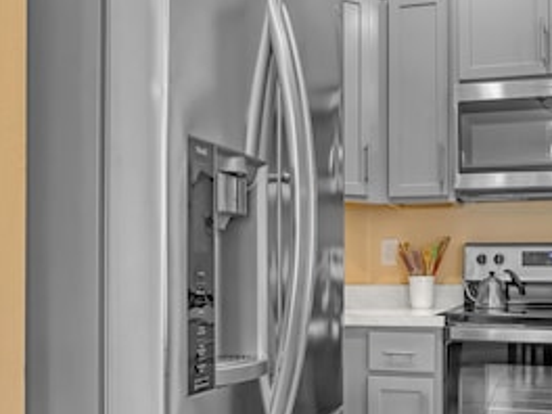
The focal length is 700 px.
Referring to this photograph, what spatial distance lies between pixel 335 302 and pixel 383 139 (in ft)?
5.20

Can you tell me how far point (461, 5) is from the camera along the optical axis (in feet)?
9.94

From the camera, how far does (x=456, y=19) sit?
3036mm

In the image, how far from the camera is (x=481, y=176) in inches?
117

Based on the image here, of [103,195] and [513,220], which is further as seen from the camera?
[513,220]

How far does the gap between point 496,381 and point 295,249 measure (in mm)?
1625

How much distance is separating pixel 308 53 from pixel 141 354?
0.88m

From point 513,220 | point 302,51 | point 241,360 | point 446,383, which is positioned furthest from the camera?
point 513,220

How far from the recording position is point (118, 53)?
1113mm

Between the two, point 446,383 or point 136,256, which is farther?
point 446,383

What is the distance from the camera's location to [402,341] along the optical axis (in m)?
2.81

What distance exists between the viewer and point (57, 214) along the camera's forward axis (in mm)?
1141

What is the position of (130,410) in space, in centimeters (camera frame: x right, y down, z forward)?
(-22, 31, 107)

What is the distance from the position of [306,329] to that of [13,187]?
635 millimetres

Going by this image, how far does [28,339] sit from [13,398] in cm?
9

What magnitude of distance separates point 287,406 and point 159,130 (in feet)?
2.10

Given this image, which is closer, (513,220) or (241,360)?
(241,360)

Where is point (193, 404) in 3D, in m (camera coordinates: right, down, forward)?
(-0.13, 0.31, 1.11)

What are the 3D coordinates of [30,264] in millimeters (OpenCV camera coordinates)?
(-386, 95, 1156)

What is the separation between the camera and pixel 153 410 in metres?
1.06

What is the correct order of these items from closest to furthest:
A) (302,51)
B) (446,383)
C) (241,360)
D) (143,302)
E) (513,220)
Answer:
(143,302), (241,360), (302,51), (446,383), (513,220)

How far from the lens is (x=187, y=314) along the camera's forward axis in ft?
3.64

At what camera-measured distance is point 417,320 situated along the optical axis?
2.82 meters
